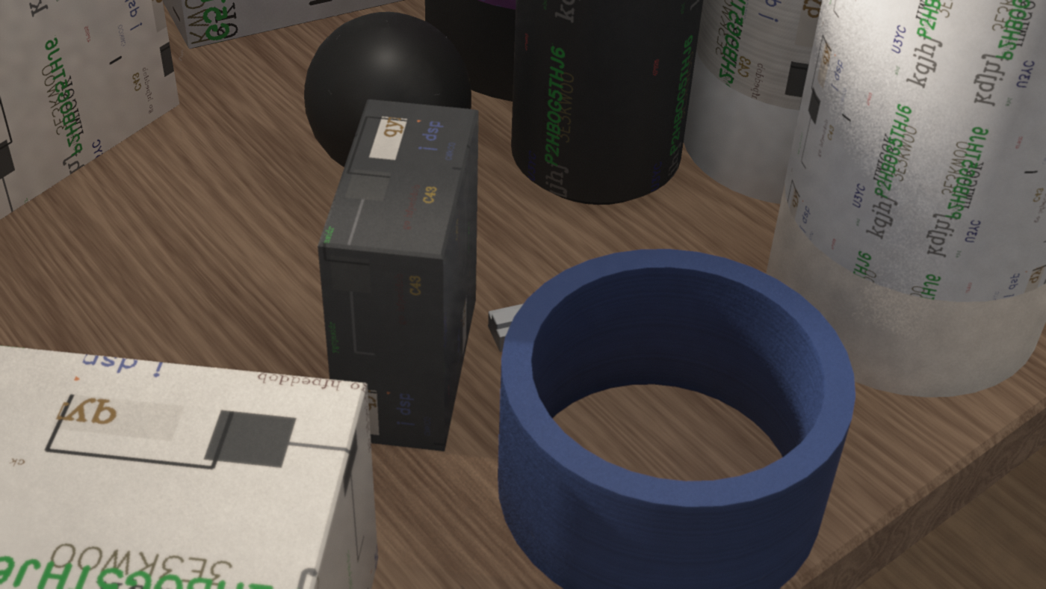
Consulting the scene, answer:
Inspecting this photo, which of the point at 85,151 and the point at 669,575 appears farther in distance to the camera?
the point at 85,151

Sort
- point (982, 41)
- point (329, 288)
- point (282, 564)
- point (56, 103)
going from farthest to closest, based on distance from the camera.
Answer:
point (56, 103) > point (329, 288) > point (982, 41) > point (282, 564)

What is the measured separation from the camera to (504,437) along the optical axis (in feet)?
1.205

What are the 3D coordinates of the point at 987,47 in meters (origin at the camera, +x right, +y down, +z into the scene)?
(0.113, -0.060, 0.341)

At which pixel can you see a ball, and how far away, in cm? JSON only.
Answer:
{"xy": [379, 72], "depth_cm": 45.0}

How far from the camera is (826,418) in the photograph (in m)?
0.352

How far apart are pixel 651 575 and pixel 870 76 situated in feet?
0.461

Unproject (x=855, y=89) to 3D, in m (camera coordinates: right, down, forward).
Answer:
(0.088, -0.054, 0.373)

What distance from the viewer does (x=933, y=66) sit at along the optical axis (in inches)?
13.81

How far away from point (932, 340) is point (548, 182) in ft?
0.459

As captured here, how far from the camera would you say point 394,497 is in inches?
15.36

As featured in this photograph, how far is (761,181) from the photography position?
0.485 m

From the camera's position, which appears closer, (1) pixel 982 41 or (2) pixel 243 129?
(1) pixel 982 41

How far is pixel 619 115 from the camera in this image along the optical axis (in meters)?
0.452

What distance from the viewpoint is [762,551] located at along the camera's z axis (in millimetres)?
351

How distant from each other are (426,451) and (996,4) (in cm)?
19.3

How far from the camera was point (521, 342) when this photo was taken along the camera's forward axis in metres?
0.368

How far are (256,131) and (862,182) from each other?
0.228m
